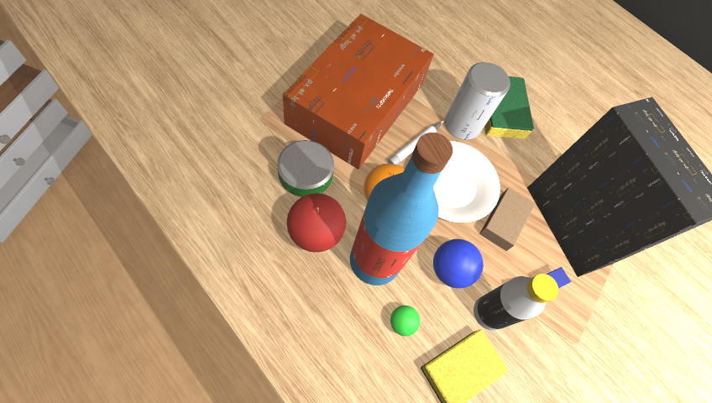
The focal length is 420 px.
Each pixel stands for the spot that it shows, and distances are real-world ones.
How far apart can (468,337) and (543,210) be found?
0.826ft

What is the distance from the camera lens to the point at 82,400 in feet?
4.098

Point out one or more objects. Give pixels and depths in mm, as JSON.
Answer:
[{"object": "can", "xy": [476, 100], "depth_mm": 629}, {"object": "sponge", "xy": [464, 368], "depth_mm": 532}, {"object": "plate", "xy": [467, 185], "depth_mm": 676}]

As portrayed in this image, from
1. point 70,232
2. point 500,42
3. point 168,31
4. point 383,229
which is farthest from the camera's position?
point 70,232

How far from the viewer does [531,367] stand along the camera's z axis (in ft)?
1.870

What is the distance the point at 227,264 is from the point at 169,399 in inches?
37.44

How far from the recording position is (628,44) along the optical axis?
2.887 ft

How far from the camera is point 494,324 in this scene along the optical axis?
554 mm

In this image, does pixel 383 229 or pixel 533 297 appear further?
pixel 533 297

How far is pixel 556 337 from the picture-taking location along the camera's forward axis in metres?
0.592

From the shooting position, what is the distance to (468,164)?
68.9 centimetres

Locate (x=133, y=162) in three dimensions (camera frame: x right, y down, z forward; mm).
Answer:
(-336, -59, 630)

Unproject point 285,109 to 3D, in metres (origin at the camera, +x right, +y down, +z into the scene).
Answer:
(-0.109, -0.143, 0.651)

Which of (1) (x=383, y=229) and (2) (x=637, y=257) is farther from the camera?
(2) (x=637, y=257)

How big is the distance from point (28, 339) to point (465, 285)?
1.418 metres

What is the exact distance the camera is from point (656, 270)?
657mm

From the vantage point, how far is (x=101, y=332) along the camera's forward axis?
1.334 meters

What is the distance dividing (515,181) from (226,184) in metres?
0.466
